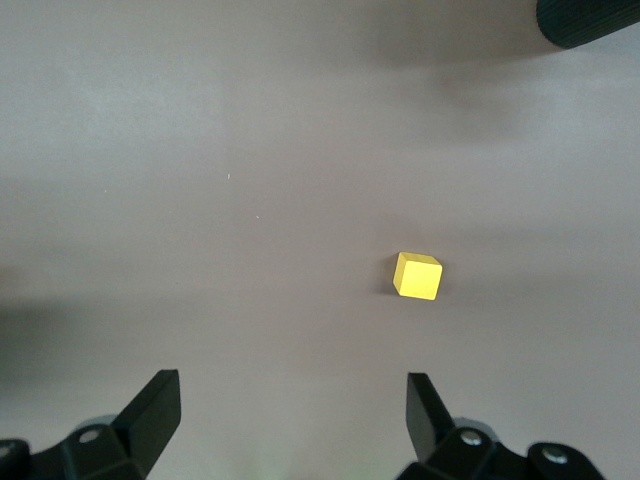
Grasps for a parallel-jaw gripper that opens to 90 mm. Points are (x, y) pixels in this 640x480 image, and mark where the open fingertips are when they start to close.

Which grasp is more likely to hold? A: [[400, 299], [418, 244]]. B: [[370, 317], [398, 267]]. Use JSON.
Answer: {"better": "A", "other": "finger_hits_object"}

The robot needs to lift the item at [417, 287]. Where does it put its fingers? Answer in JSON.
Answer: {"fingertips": [[392, 253], [438, 293]]}

